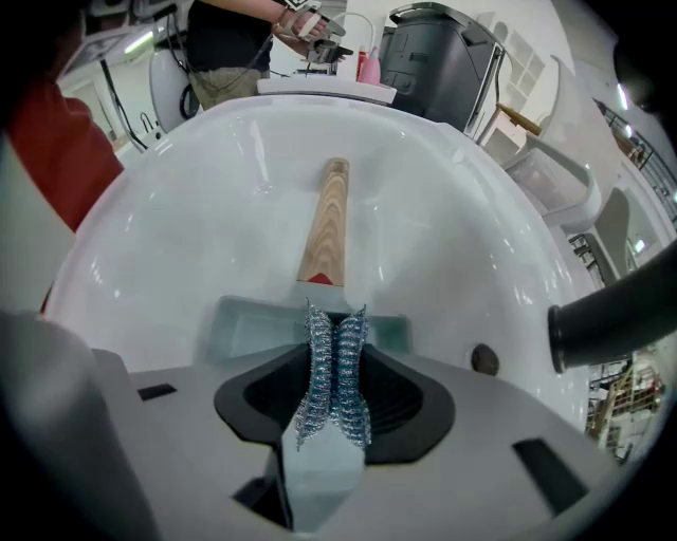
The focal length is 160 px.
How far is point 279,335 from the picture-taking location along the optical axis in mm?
138

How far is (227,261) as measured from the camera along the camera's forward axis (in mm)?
150

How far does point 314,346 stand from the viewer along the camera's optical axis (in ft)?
0.30

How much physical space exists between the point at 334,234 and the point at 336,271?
0.03 metres

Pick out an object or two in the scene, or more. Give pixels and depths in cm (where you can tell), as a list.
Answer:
- sink (179, 189)
- handle (325, 217): 14.3 cm

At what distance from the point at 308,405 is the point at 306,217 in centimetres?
18.5

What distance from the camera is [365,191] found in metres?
0.21

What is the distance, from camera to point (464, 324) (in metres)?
0.09

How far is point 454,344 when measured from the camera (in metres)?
0.09

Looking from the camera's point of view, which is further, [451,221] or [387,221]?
[387,221]

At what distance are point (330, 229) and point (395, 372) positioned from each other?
0.381 ft

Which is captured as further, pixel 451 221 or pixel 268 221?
pixel 268 221

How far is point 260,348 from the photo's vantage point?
13.1cm

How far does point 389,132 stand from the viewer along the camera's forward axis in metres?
0.15

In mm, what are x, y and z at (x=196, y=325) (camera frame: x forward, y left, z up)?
(115, 134, -53)

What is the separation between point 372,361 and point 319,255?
88 mm

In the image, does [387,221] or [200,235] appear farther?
[387,221]

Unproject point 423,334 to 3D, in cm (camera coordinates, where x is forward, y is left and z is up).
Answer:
(11.7, -6.9, -5.3)
